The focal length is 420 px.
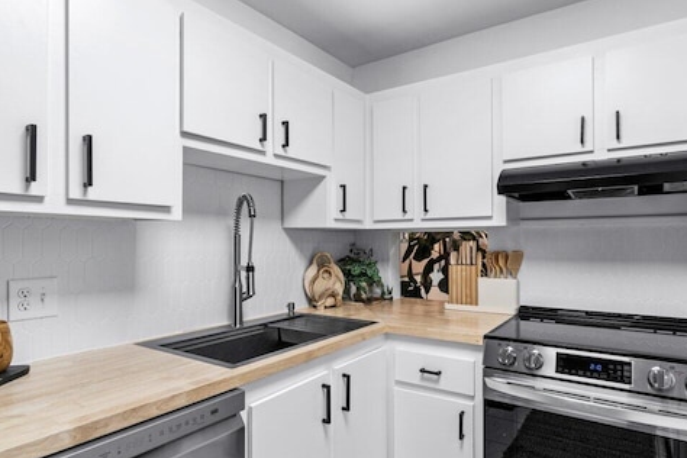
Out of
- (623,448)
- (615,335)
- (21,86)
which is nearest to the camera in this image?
(21,86)

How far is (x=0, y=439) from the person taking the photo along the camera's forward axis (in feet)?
2.86

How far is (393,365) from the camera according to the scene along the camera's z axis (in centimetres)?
196

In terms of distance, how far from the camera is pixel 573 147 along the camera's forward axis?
6.09 feet

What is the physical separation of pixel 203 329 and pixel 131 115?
3.18 ft

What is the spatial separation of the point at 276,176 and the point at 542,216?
1.41m

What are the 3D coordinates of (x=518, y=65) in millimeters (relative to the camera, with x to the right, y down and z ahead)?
(858, -796, 2041)

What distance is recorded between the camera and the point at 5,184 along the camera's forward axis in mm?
1124

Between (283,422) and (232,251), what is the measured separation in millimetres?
911

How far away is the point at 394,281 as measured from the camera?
2.79 metres

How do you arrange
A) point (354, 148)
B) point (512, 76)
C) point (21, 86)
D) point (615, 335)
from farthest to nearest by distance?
point (354, 148) > point (512, 76) > point (615, 335) > point (21, 86)

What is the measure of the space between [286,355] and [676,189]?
1.73m

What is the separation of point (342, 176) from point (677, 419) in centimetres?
174

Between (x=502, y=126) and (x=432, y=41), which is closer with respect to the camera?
(x=502, y=126)

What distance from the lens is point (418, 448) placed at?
74.3 inches

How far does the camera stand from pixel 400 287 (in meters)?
2.80

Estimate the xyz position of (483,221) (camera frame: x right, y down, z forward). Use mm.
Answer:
(716, -40, 2120)

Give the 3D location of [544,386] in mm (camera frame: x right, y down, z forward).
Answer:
(758, 593, 1543)

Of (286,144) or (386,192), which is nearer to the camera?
(286,144)

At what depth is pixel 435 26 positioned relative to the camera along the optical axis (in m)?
2.42

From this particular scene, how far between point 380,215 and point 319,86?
0.78m

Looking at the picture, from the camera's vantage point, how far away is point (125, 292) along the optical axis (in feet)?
5.58

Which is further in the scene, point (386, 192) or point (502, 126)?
point (386, 192)
